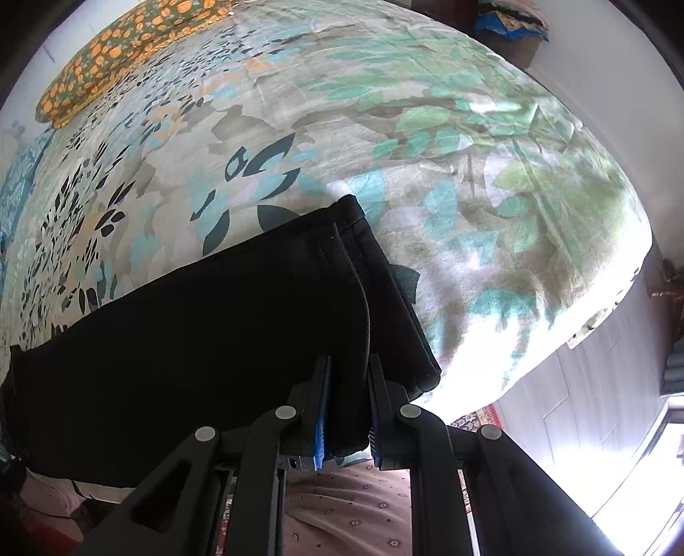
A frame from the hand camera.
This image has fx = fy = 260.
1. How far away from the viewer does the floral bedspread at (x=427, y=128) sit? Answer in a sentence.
Its depth is about 7.6 inches.
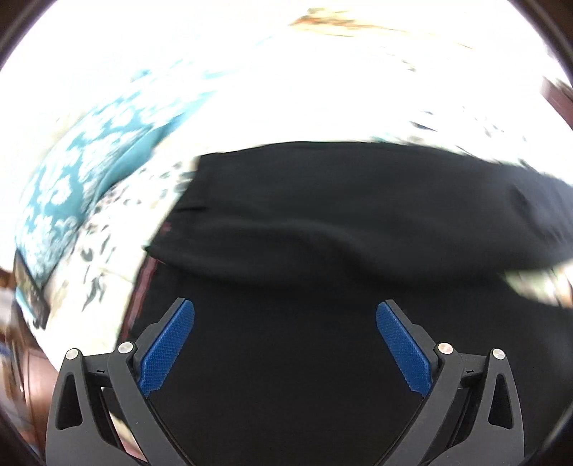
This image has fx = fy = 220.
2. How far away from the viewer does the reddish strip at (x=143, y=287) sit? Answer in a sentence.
Its depth is about 8.1 inches.
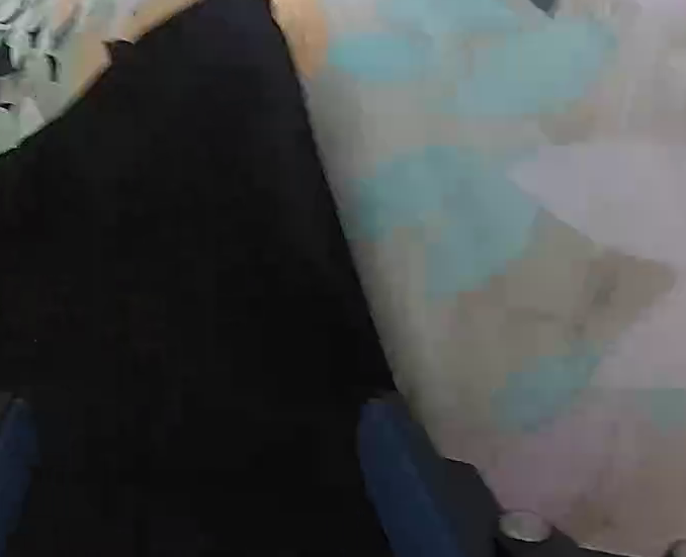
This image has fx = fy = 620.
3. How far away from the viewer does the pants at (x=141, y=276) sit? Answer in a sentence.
Its depth is about 7.4 inches.
